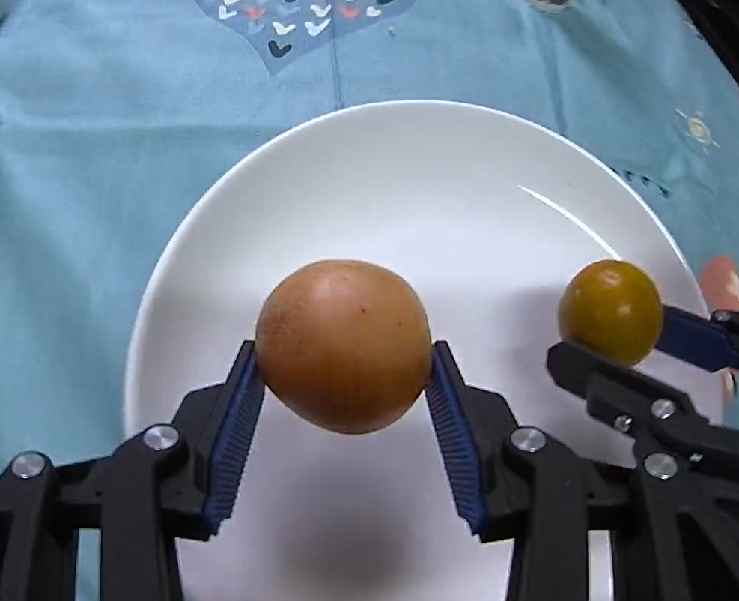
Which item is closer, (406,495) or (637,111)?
(406,495)

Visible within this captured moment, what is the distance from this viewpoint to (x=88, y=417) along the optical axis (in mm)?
156

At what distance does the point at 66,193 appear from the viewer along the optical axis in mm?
183

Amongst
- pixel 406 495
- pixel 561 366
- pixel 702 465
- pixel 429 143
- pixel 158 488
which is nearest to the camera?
pixel 158 488

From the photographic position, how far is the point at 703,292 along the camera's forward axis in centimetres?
23.3

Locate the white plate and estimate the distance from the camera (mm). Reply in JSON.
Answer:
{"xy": [418, 178], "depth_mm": 204}

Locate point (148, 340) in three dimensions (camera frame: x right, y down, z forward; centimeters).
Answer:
(-7.4, 1.5, 14.2)

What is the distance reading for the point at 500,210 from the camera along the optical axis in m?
0.21

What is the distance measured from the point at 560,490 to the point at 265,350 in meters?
0.07

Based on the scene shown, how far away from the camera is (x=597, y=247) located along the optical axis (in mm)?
212

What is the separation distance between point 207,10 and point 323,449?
273mm

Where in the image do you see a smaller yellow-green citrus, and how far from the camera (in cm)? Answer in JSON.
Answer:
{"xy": [611, 311], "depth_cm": 13.6}

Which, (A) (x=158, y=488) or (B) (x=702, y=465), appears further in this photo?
(B) (x=702, y=465)

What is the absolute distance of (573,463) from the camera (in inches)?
2.89

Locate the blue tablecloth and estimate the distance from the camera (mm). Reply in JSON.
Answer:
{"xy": [44, 178], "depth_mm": 183}

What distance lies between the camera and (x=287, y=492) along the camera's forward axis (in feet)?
0.52

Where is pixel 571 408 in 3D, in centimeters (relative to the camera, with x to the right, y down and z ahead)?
(9.1, 5.1, 19.0)

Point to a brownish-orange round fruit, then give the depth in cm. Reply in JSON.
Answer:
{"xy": [344, 347], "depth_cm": 10.0}

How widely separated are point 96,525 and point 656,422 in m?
0.13

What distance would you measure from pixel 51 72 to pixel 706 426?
35.0 cm

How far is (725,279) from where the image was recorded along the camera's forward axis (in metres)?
0.24
